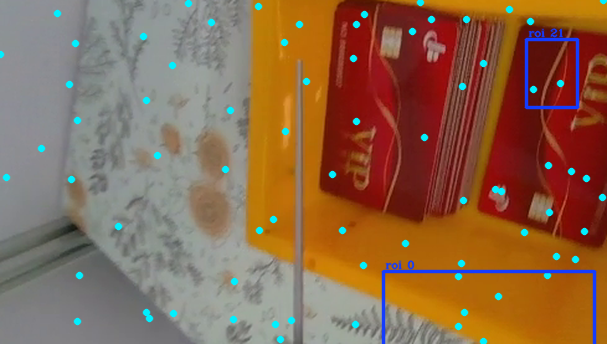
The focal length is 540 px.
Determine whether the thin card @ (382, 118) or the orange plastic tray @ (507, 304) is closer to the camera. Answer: The orange plastic tray.
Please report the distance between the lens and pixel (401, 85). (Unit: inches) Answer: 8.8 inches.
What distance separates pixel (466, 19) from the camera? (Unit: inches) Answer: 8.1 inches.
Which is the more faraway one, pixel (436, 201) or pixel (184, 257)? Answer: Pixel (184, 257).
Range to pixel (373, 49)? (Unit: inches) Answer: 8.9 inches.
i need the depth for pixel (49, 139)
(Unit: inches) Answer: 16.8 inches.
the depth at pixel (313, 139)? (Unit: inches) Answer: 9.9 inches.
